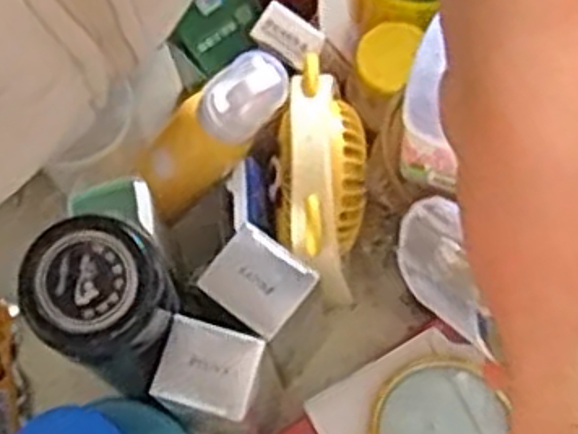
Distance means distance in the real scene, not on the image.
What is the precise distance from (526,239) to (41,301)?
28.5cm

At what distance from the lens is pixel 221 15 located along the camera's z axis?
624 millimetres

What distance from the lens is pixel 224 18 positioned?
2.049ft

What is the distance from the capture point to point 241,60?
527mm

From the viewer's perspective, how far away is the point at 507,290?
9.59 inches

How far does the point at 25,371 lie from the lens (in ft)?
2.131

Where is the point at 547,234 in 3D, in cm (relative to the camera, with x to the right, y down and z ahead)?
(6.1, 0.4, 23.7)

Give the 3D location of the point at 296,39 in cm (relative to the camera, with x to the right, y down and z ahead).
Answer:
(0.5, -9.8, 57.6)

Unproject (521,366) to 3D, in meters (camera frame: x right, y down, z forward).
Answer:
(0.057, 0.037, 0.243)

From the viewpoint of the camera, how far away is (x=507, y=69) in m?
0.240

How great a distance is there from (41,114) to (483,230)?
0.572 ft

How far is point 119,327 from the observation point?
465 millimetres

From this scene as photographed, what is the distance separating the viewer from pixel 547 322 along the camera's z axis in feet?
0.784

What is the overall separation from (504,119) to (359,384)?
38.7cm

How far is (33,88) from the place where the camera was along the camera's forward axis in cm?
33.3

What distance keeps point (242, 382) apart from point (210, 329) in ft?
0.103
